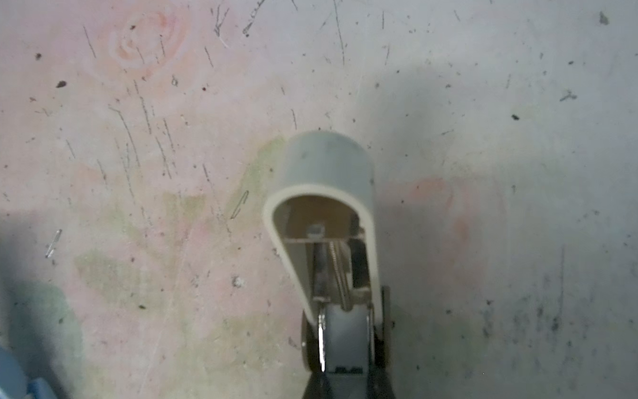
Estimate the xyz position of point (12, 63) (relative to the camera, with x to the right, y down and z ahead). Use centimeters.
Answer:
(-14.8, -6.2, 17.0)

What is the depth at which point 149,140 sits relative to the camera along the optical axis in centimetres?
14.8

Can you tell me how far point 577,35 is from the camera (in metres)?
0.12

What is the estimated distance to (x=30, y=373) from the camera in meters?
0.14

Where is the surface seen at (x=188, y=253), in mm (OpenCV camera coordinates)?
(-53, 21, 137)

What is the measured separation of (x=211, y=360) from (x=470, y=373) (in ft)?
0.32

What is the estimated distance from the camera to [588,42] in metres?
0.12

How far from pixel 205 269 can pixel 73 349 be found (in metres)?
0.07

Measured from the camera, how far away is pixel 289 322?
12.4 cm

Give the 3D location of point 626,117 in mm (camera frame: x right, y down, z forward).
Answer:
(113, -28, 109)

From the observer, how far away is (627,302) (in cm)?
10.2

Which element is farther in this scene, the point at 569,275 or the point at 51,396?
the point at 51,396

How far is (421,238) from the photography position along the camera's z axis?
0.12 metres

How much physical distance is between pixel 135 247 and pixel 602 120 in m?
0.19

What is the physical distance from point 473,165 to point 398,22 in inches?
2.52

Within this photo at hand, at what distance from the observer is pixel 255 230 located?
132 mm

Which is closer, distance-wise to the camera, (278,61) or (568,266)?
(568,266)

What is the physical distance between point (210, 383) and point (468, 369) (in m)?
0.10

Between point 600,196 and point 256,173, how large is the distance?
0.13 meters

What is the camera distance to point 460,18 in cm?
12.7

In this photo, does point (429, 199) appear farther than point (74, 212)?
No
